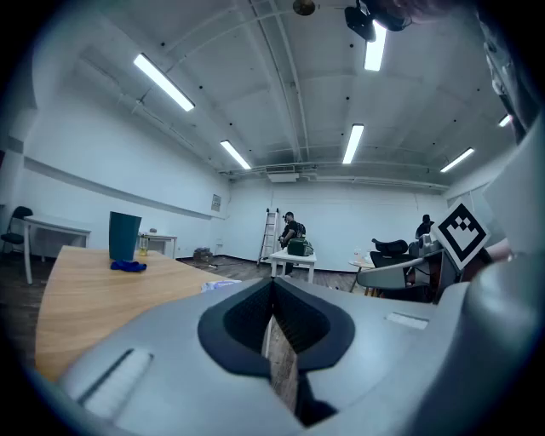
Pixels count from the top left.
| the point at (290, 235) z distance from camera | 117 in |
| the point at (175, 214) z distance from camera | 113 in |
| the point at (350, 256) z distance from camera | 129 in |
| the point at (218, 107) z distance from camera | 82 in |
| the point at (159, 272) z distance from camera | 21 in |
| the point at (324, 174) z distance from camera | 146 in |
